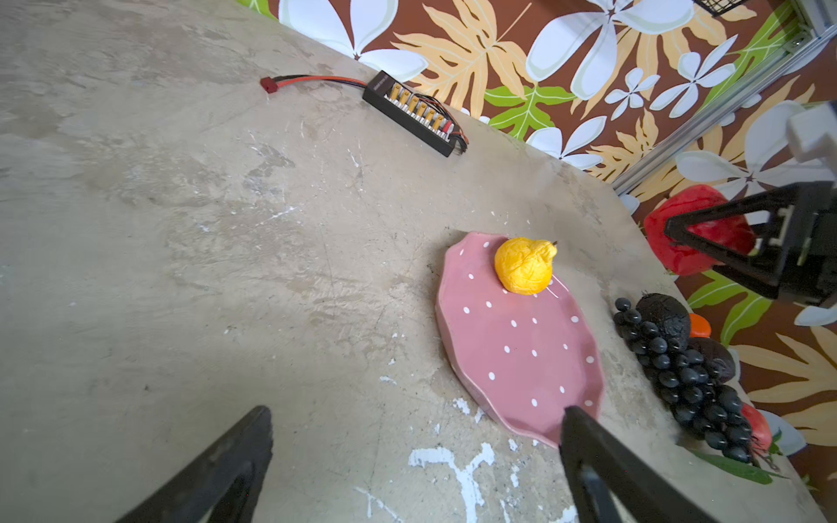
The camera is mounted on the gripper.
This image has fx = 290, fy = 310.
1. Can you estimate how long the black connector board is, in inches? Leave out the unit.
5.0
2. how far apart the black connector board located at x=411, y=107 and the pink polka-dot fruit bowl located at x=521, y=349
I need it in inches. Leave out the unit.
12.8
